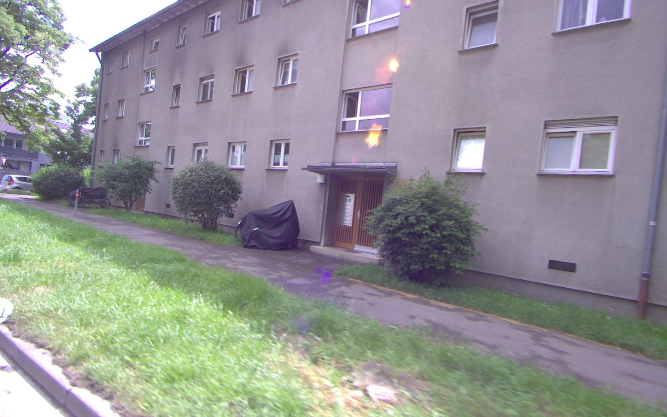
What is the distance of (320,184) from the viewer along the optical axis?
34.2 ft

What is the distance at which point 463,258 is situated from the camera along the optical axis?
629 cm

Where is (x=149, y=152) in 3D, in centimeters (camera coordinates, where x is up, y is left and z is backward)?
(318, 938, -1732)

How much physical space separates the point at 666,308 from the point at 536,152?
3.37m

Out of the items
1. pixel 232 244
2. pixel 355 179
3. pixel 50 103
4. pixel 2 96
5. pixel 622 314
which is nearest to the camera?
pixel 622 314

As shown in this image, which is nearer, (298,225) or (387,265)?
(387,265)

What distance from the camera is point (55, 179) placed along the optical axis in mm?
19065

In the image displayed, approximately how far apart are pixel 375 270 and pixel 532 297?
10.6 ft

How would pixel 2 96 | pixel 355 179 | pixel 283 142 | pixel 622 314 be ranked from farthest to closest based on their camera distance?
pixel 2 96 → pixel 283 142 → pixel 355 179 → pixel 622 314

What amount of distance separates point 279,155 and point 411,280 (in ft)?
24.4

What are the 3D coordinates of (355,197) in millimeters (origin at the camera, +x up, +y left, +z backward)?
(573, -605, -10183)

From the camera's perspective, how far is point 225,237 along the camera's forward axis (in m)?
9.84

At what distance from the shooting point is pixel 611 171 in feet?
21.2

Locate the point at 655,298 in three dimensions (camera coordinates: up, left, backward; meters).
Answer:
(-1.32, -5.48, -5.87)

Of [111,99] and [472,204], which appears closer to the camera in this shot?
[472,204]

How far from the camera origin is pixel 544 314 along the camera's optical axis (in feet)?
17.9

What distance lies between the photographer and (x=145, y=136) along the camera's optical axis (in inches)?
717

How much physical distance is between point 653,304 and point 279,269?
6740 millimetres

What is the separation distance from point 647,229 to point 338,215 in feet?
23.3

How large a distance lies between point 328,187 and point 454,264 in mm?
5151

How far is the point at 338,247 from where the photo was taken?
34.6ft

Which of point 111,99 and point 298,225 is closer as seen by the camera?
point 298,225

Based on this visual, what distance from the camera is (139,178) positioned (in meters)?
14.7
